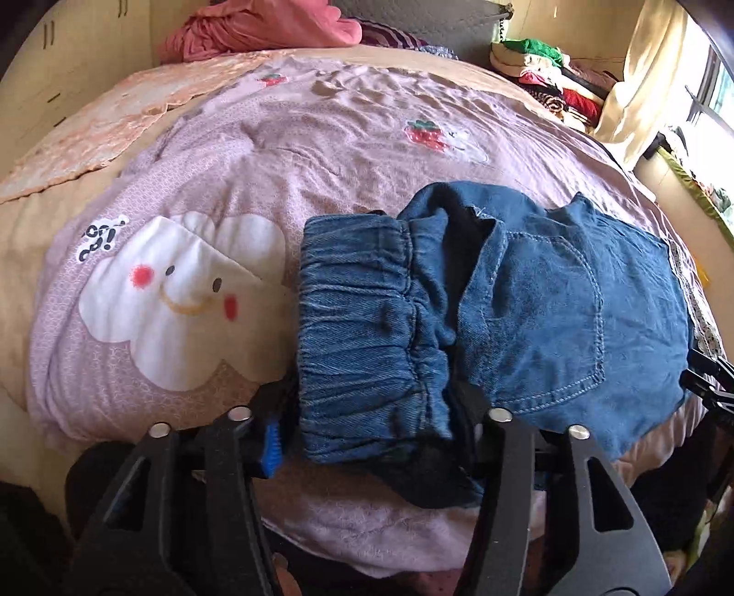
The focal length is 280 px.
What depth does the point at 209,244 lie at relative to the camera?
5.47 inches

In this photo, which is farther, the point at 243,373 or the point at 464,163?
the point at 464,163

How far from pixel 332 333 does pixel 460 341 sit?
4.8cm

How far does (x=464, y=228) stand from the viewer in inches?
4.41

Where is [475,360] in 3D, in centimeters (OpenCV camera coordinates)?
(4.3, 2.6, 10.2)

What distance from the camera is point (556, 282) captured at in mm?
127

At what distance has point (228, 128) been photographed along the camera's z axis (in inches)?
8.71

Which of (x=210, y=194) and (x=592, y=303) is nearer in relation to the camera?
(x=592, y=303)

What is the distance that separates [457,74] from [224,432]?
3.926ft

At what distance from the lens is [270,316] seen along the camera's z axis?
0.122m

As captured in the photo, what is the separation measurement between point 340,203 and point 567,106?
6.264ft

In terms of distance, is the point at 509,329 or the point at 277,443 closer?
the point at 277,443

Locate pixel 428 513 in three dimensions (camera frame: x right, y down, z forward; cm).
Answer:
(3.0, 10.5, 10.1)

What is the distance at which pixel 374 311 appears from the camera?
0.306 ft

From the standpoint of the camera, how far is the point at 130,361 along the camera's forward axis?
3.98 inches

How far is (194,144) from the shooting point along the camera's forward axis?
0.667 feet

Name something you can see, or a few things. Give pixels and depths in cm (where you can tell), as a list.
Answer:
- pink quilt (230, 161): 19.2 cm
- curtain (641, 82)

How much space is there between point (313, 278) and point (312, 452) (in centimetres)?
5.9
